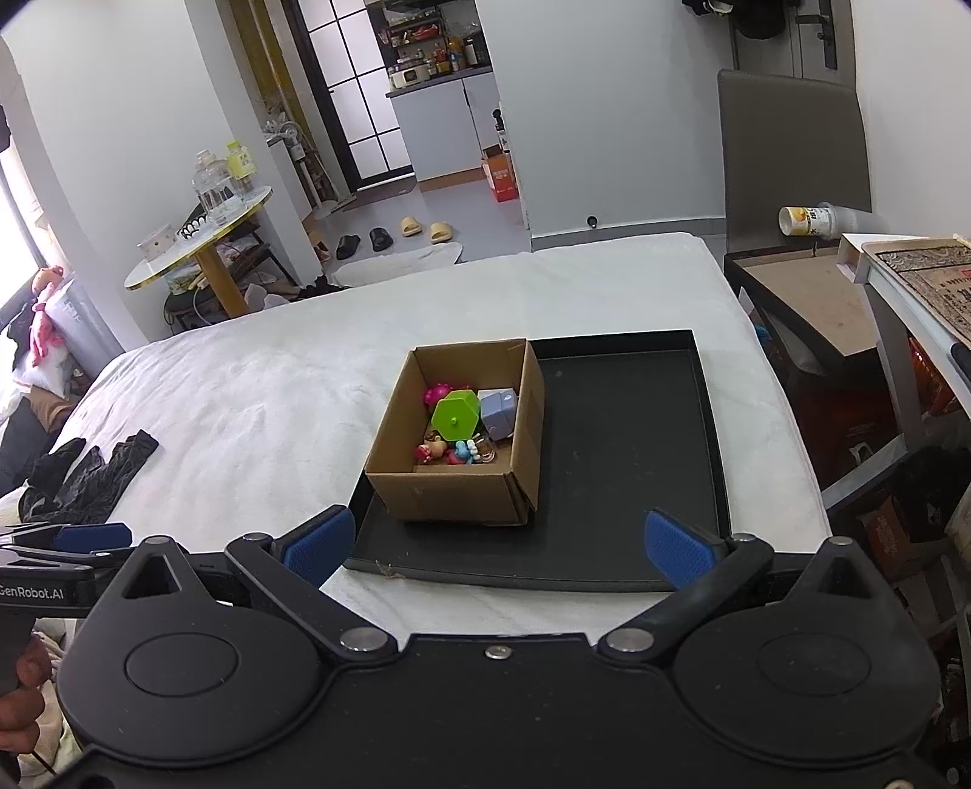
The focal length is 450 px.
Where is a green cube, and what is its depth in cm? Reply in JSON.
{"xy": [456, 412], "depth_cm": 51.4}
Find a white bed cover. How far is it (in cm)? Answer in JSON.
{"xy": [264, 409], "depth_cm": 72.3}
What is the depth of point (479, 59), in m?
2.253
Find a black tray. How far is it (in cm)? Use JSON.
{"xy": [629, 425], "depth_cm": 51.8}
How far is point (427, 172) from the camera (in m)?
2.658
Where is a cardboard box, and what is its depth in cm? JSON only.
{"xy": [500, 491], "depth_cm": 40.6}
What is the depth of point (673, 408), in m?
0.518
